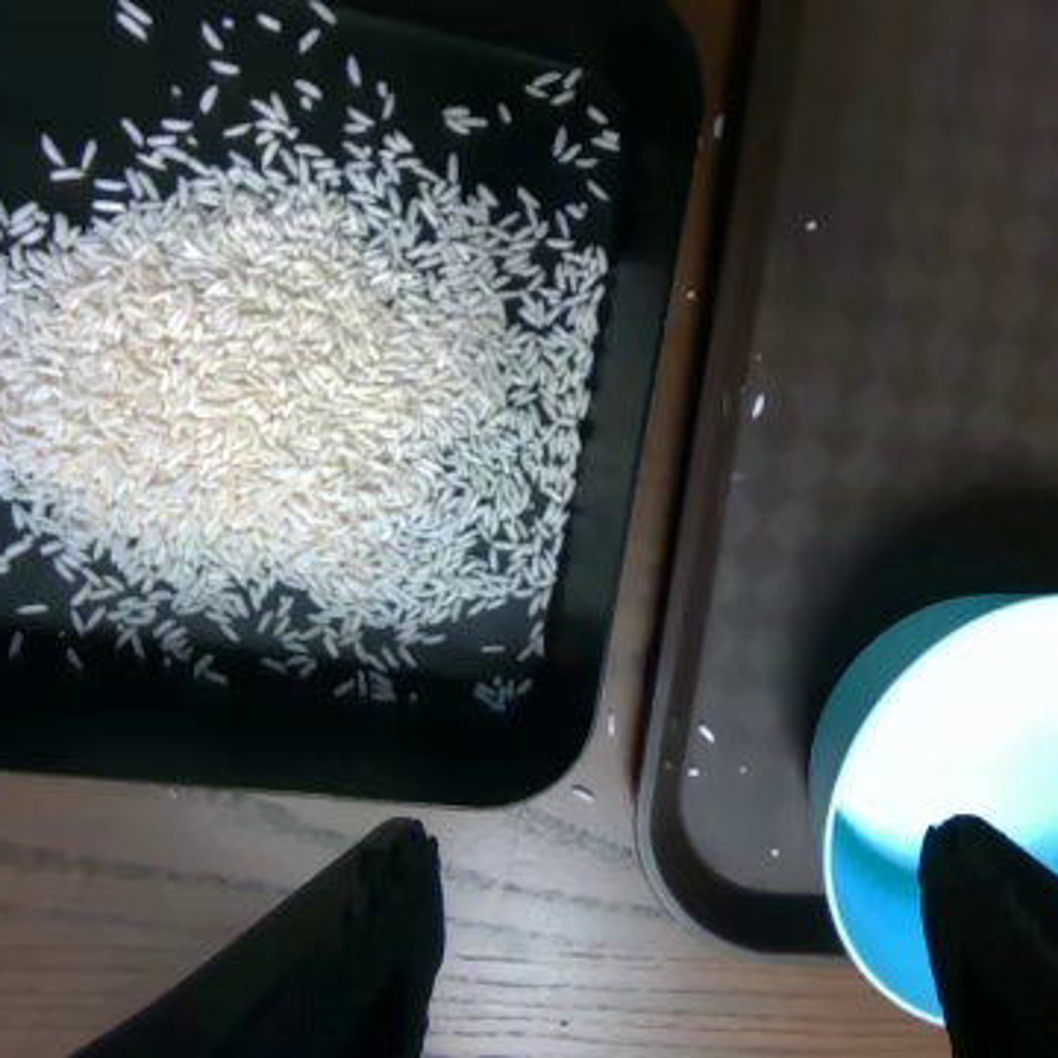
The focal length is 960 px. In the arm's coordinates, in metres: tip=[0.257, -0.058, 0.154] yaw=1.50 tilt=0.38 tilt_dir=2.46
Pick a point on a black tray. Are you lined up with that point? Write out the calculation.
Black tray: pixel (30, 69)
Going straight down, the gripper lands at: (535, 570)
Offset right in the picture ≈ -0.110 m
Offset up in the picture ≈ 0.117 m
Picture right, in the arm's axes = (cos(yaw), sin(yaw)) = (cos(1.50), sin(1.50)) = (0.071, 0.997)
Picture up, in the arm's axes = (-sin(yaw), cos(yaw)) = (-0.997, 0.071)
Move = offset right × picture right + offset up × picture up = -0.110 × (0.071, 0.997) + 0.117 × (-0.997, 0.071) = (-0.124, -0.101) m
Goal = tip + move = (0.257, -0.058) + (-0.124, -0.101) = (0.133, -0.159) m
Length of the move = √((-0.124)² + (-0.101)²) = 0.160 m
Lined up (within 0.02 m)? 0.160 ≥ 0.02, so no
